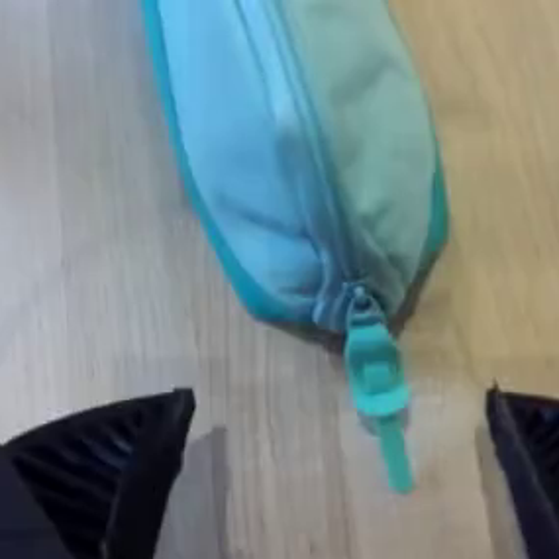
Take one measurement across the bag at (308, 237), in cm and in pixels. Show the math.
True size ≈ 8.1 cm
Opposite edges: (217, 259), (448, 204)
Size in the image = √((448 − 217)² + (259 − 204)²) = 237 px
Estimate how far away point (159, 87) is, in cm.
26.7
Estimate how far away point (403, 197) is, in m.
0.212
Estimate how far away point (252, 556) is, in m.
0.236
